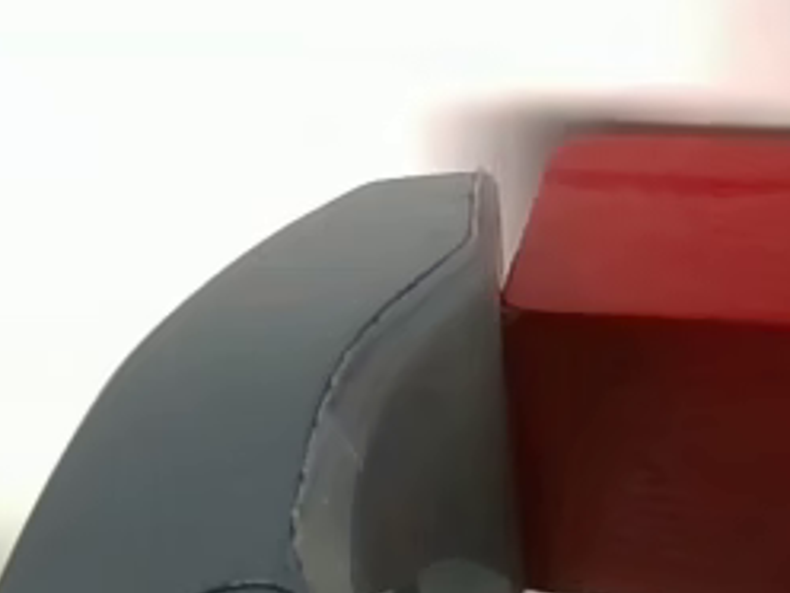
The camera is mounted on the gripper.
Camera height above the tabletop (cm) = 15
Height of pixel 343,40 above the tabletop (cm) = 0
